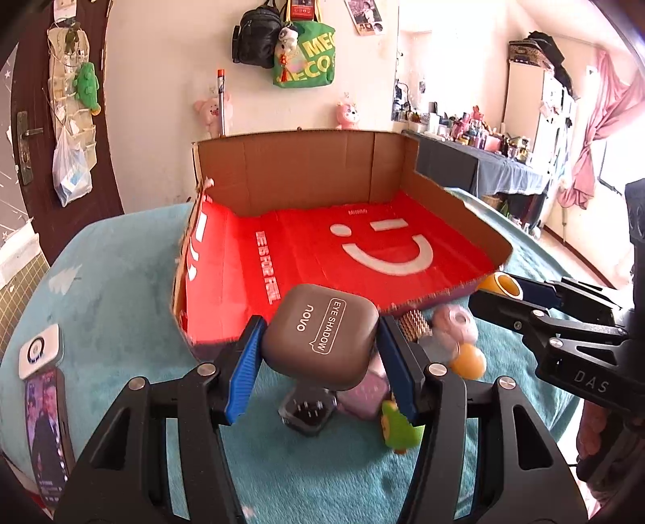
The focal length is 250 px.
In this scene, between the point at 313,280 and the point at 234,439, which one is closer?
the point at 234,439

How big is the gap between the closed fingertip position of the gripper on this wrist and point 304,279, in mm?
146

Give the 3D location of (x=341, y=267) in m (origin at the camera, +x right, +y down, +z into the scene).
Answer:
(0.025, 0.012, 0.295)

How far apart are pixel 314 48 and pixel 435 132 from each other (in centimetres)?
96.3

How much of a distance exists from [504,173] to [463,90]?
91.1cm

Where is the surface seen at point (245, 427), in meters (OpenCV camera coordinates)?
(-0.055, 0.125, 0.146)

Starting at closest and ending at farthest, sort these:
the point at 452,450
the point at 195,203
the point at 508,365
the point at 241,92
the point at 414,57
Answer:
the point at 452,450, the point at 508,365, the point at 195,203, the point at 241,92, the point at 414,57

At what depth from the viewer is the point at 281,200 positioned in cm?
39.5

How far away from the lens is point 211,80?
949 millimetres

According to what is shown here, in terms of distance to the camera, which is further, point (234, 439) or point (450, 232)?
point (450, 232)

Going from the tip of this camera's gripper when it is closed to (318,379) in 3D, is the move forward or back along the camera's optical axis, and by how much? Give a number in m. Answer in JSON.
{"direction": "back", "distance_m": 0.038}

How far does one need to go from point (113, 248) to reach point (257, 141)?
30.2 centimetres

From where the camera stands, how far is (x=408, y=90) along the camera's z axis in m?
1.310

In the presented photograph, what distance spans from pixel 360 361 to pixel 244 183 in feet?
1.098

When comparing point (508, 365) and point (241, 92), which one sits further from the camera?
point (241, 92)

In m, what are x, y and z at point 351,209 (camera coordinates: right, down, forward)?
(0.055, -0.084, 0.427)

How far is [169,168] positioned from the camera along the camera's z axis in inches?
45.23

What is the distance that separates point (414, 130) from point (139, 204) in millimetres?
1814

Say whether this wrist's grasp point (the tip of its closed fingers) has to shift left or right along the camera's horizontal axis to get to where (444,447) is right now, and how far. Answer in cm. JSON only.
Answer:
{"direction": "right", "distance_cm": 3.1}

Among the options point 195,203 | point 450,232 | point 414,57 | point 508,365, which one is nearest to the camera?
point 508,365

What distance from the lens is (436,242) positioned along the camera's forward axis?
1.148 feet

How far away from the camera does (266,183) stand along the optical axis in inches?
14.60

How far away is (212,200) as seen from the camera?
1.162 feet

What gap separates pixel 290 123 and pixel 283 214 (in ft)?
3.590

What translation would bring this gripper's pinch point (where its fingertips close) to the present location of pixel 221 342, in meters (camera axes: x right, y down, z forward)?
(-0.072, 0.027, 0.034)

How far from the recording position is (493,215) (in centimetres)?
46.9

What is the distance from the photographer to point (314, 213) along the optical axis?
1.327ft
